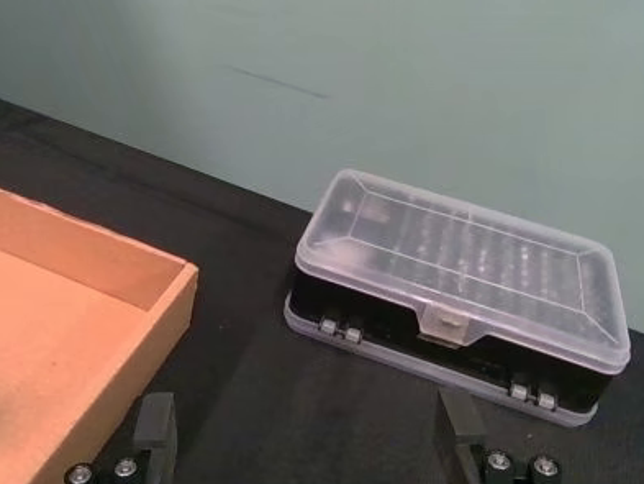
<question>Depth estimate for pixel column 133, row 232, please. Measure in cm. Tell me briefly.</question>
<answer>Around 37.6 centimeters.</answer>
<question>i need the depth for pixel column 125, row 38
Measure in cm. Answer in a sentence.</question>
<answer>That's 71.7 centimeters.</answer>
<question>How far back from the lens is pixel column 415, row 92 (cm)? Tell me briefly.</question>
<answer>Approximately 64.1 centimeters.</answer>
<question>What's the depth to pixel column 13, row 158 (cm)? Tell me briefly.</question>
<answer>Close to 40.6 centimeters.</answer>
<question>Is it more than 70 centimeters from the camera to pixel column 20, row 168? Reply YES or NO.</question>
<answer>NO</answer>
